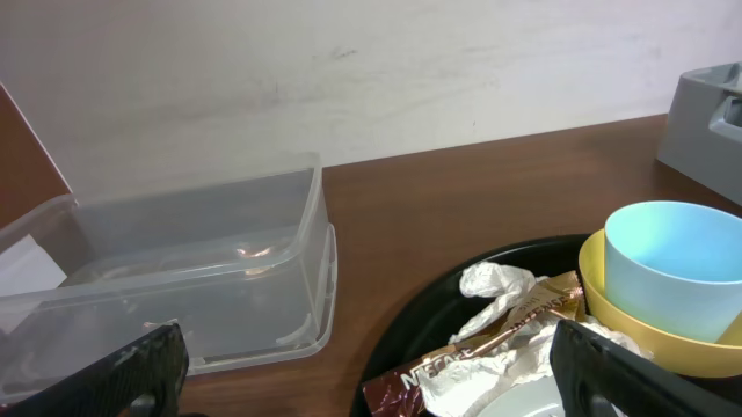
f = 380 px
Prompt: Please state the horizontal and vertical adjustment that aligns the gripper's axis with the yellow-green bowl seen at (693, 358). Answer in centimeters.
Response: right: 18.4; down: 9.8

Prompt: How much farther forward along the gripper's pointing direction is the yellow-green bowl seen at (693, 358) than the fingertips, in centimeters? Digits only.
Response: 8.3

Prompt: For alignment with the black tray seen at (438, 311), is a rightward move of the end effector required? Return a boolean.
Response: True

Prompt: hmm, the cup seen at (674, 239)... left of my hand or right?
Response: right

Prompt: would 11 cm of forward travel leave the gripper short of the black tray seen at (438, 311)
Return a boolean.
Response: True

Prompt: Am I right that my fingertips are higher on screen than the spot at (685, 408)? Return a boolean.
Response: True

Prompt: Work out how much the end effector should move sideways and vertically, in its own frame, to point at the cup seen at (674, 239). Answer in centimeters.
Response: right: 20.2; down: 5.5

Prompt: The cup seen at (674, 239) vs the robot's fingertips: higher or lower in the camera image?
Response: Higher

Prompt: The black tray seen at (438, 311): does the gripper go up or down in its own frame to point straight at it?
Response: down

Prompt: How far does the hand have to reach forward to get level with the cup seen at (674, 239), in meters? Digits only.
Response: 0.144

